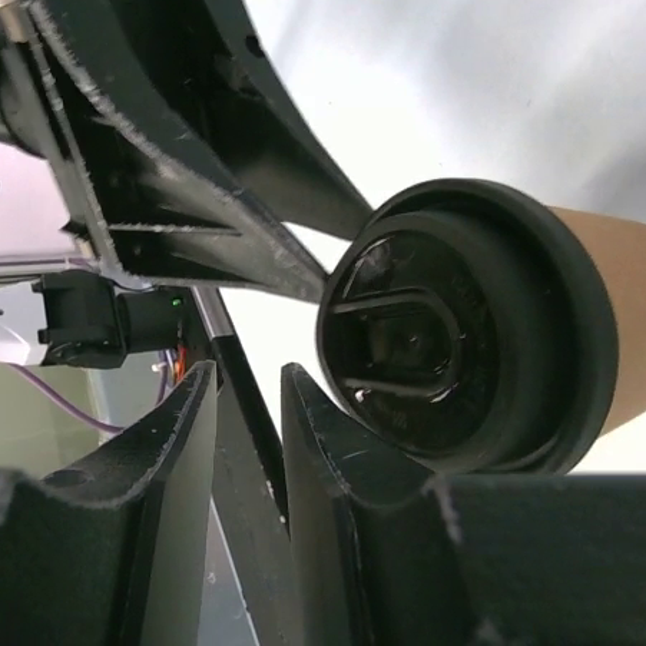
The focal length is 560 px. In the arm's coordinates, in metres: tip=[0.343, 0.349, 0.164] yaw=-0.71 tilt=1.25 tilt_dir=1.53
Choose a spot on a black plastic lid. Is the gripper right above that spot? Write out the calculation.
Black plastic lid: pixel (467, 341)
Spot straight below the gripper: (367, 358)
Gap right in the image: about 0.035 m
Gap up in the image: about 0.008 m
Image right, in the arm's axes = (cos(yaw), sin(yaw)) = (cos(-0.71), sin(-0.71)) = (0.758, -0.652)
Image up, in the arm's axes = (-sin(yaw), cos(yaw)) = (0.652, 0.758)
Move = gap right * image right + gap up * image up = 0.035 * (0.758, -0.652) + 0.008 * (0.652, 0.758) = (0.032, -0.017) m
New position = tip + move = (0.343, 0.349) + (0.032, -0.017) = (0.375, 0.332) m
Distance to move = sqrt(0.032^2 + (-0.017)^2) = 0.036 m
Lined up (within 0.02 m)? 0.036 >= 0.02, so no
